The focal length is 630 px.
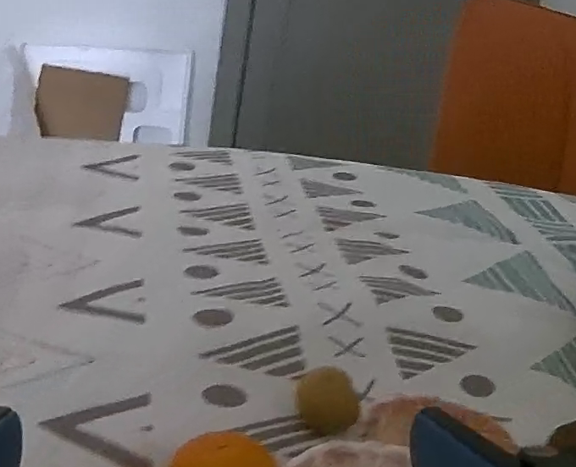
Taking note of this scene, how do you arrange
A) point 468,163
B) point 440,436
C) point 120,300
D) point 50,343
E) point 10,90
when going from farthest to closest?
1. point 10,90
2. point 468,163
3. point 120,300
4. point 50,343
5. point 440,436

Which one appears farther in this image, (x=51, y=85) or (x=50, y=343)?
(x=51, y=85)

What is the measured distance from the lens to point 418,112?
1764mm

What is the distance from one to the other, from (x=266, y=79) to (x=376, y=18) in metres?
0.345

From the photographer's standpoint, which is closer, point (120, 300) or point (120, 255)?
point (120, 300)

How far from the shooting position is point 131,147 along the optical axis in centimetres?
47.1

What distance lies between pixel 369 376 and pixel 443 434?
16.4 cm

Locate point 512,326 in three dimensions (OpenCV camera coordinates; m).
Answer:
(0.127, 0.051, 0.337)

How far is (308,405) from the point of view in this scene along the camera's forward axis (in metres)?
0.245

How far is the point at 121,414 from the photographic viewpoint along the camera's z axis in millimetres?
233

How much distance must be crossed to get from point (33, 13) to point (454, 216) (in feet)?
4.639

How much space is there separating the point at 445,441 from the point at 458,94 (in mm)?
639

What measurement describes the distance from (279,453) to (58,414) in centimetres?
8.7

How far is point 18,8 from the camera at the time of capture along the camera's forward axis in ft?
4.827

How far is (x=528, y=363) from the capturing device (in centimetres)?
30.9

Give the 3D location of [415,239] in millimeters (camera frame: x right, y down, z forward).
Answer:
(84, 4, 412)

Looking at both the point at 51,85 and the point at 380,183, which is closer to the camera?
the point at 380,183

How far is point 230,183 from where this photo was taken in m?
0.444

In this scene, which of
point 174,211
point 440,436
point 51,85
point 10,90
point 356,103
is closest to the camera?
point 440,436

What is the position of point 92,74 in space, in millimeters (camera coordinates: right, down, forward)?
(-497, -418, 1541)

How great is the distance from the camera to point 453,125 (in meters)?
0.701

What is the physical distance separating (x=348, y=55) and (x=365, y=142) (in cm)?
25.9

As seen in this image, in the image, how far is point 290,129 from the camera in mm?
1733
